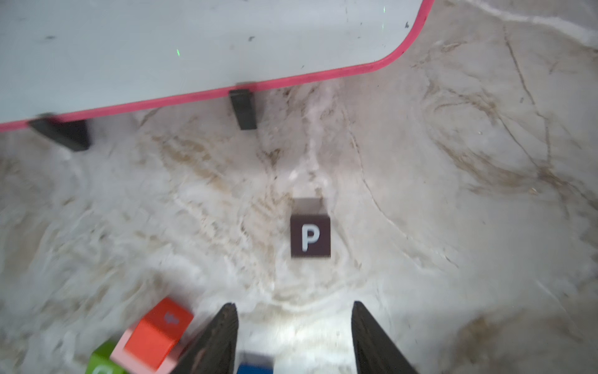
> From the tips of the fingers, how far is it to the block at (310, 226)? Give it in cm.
~6.5cm.
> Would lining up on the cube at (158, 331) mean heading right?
No.
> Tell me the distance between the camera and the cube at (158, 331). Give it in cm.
~15.1cm.
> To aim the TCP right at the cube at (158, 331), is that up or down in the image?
Down.
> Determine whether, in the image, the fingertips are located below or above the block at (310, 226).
Below.
